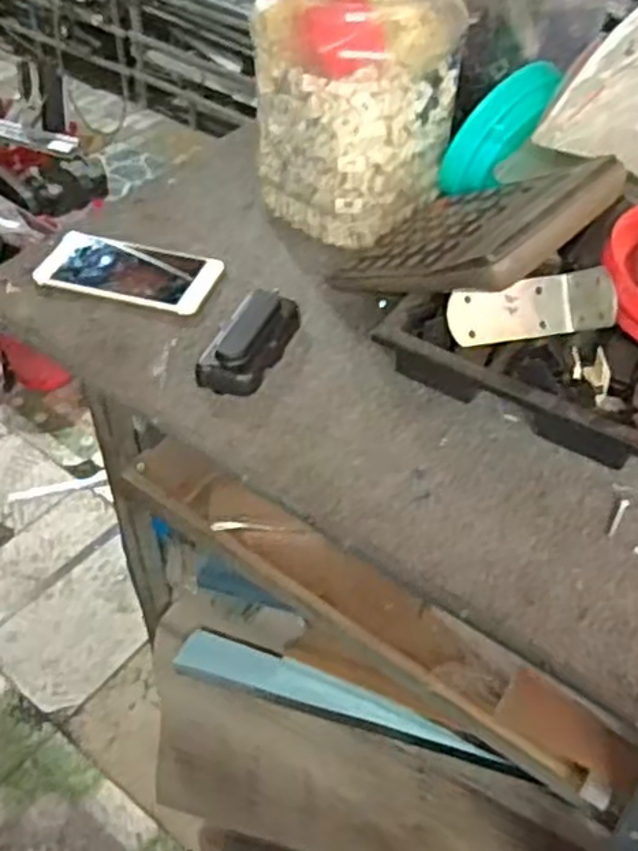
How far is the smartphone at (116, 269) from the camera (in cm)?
73.8
